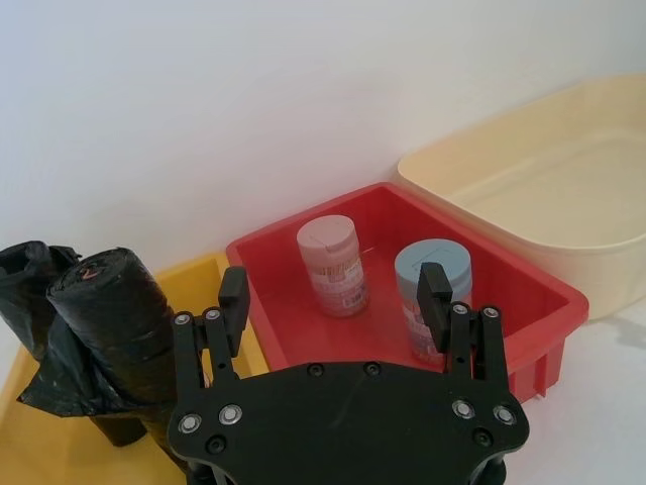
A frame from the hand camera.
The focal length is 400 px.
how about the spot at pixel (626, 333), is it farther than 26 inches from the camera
no
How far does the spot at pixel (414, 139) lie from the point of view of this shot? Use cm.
The depth is 46.2 centimeters.
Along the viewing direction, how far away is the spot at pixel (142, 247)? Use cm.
Roughly 36.7 centimeters from the viewpoint.
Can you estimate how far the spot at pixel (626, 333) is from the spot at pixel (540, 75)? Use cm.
About 35.8 centimeters.
